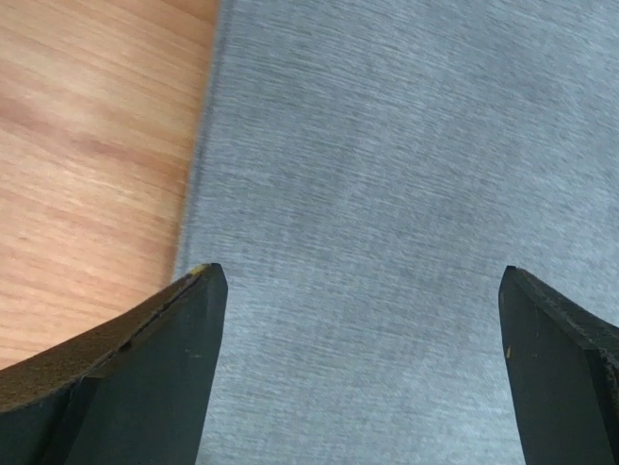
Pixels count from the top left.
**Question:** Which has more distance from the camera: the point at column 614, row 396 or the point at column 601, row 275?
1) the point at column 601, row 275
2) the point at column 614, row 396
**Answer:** 1

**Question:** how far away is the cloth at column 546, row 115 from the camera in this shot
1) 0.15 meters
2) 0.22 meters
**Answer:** 2

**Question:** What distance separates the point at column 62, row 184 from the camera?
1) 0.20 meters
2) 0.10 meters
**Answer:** 1

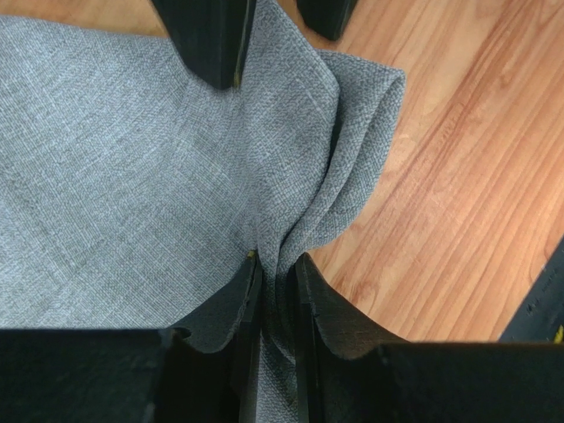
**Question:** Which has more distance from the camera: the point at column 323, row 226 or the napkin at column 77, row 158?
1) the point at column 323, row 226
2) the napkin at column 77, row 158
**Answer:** 2

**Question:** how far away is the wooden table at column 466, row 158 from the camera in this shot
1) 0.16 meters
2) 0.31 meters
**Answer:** 1

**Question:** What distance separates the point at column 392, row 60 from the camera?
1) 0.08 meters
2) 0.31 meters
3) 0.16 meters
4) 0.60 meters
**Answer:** 3

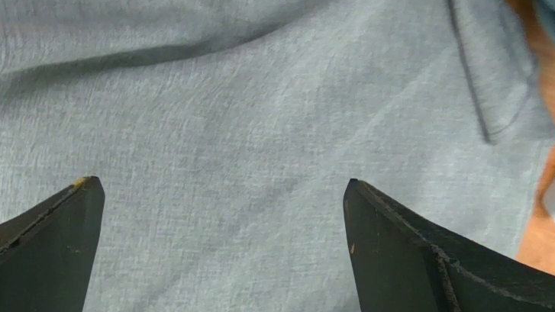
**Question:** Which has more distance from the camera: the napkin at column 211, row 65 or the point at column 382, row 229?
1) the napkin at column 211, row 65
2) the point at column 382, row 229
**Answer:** 1

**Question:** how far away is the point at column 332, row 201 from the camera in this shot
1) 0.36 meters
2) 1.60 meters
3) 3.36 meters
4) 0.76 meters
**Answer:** 1

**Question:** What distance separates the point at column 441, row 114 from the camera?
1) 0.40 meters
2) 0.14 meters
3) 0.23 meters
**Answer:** 1

